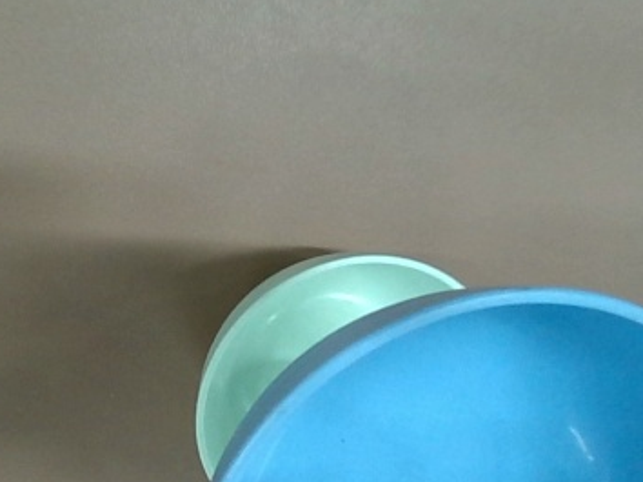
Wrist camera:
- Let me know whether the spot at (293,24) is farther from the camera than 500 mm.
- No.
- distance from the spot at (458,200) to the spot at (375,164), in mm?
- ~46 mm
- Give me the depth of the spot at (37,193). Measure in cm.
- Its depth is about 28.6 cm.
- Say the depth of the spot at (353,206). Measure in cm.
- Its depth is about 32.9 cm.
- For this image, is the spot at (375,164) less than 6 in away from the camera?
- No.
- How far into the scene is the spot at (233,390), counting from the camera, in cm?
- 29.1 cm from the camera.
